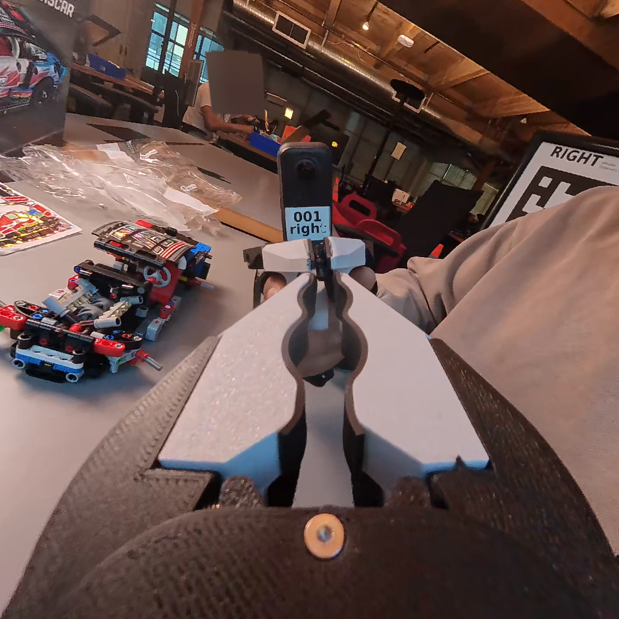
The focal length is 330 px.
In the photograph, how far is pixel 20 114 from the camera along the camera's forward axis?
1.738 ft

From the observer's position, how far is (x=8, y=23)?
0.461m

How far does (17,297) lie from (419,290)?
1.389 ft

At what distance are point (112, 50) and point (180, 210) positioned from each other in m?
5.085

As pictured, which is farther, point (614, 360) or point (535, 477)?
point (614, 360)

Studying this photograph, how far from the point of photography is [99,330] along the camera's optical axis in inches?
10.36

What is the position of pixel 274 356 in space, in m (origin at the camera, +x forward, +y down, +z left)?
(0.090, 0.012, 0.009)

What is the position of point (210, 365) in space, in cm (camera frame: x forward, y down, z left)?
(8.8, 1.4, 2.5)

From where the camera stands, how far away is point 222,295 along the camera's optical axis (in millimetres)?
443

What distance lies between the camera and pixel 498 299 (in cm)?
33.1

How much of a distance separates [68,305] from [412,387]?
272mm

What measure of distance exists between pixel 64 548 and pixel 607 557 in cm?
8.4

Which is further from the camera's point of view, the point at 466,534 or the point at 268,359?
the point at 268,359

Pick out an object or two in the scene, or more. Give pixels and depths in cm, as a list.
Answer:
- partly built toy car (100,300): 27.9 cm

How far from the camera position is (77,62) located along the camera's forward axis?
8.849 ft

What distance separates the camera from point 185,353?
1.041 ft

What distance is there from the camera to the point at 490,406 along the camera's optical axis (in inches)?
2.90
